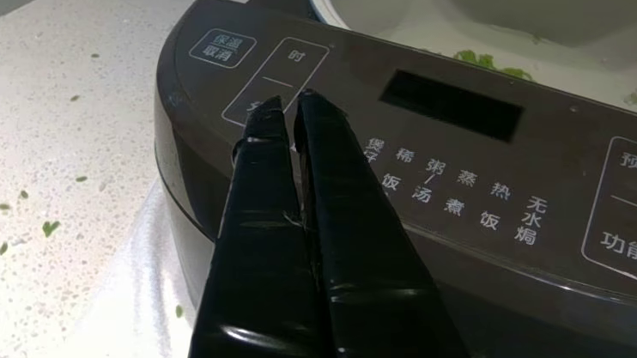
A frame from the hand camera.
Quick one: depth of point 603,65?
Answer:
Measured from the camera, point 603,65 is 15.8 in away.
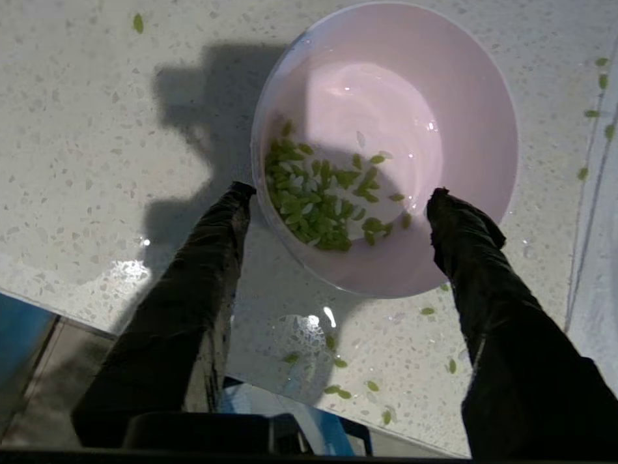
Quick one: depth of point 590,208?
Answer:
Measured from the camera, point 590,208 is 11.3 in away.
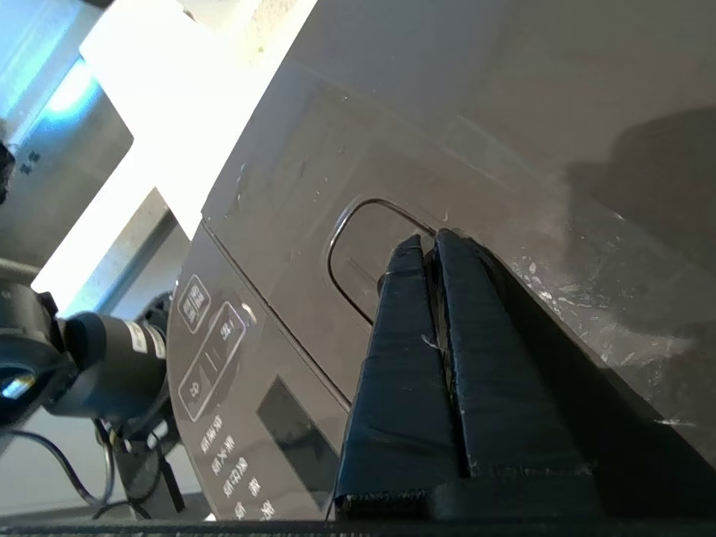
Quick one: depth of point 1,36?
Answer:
Measured from the camera, point 1,36 is 37.9 in away.
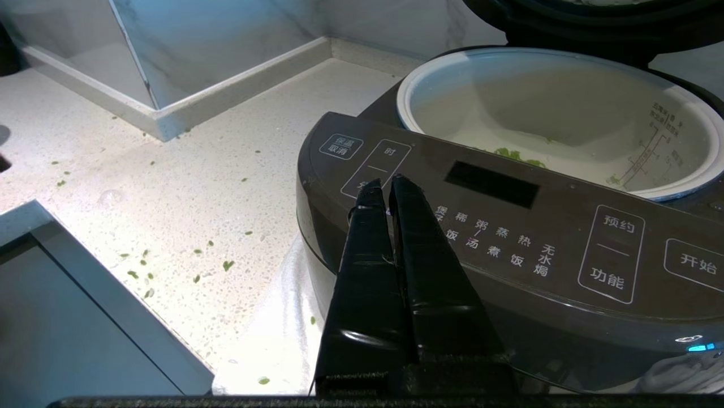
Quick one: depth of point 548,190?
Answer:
Measured from the camera, point 548,190 is 6.6 in away.
